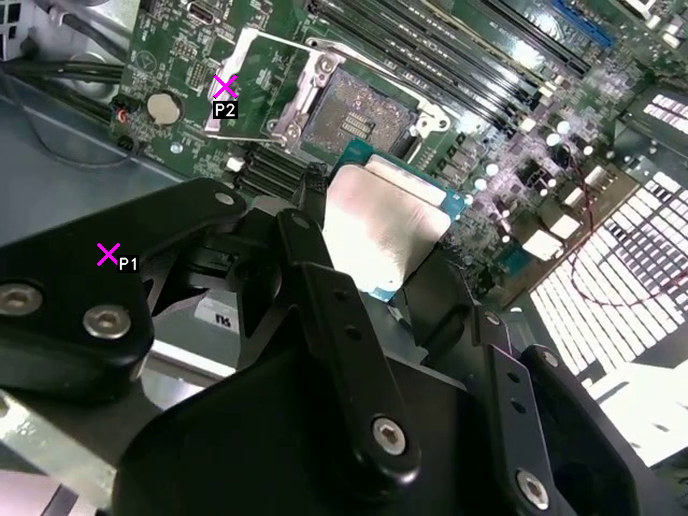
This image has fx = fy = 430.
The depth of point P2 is 21.5 centimeters.
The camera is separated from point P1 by 7.1 centimeters.
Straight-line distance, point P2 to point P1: 16.9 centimeters.
